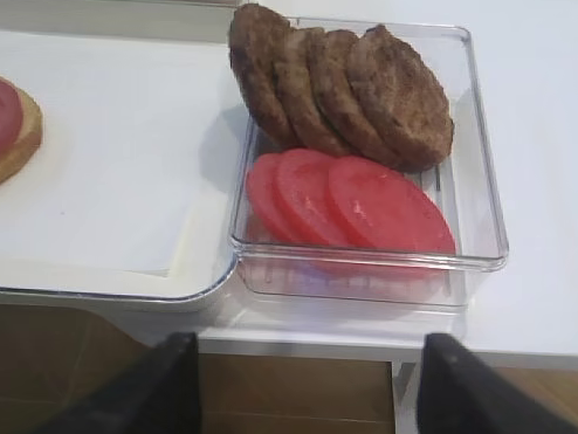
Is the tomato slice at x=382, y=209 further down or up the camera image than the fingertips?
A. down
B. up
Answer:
B
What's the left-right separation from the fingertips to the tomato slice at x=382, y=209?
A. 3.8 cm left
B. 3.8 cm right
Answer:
B
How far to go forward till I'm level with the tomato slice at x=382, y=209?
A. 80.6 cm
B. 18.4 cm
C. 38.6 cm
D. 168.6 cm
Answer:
B
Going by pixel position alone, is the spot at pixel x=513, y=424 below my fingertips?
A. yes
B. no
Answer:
A
